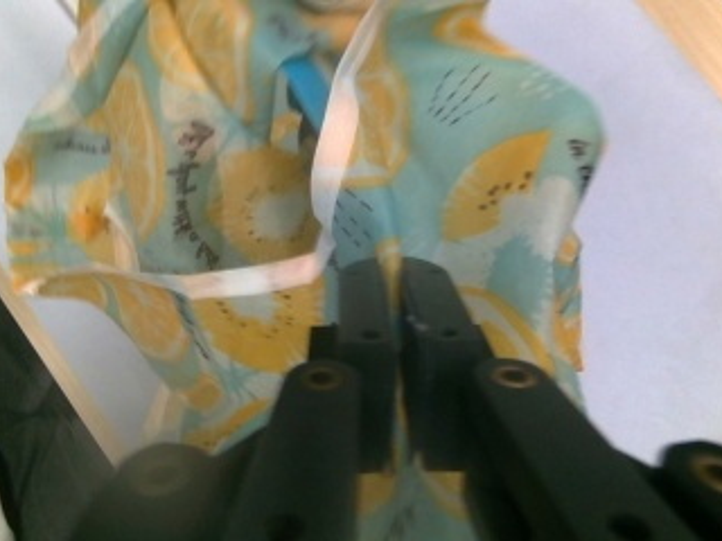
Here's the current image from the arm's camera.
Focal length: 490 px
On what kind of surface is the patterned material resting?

A pale, flat surface

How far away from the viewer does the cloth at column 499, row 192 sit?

11.0 centimetres.

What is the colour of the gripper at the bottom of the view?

Black

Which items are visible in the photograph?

A fruit-patterned piece of soft material with a pale strip, a small blue item and a dark gripper are visible on a pale surface.

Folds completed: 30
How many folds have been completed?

A total of 30 folds have been completed.

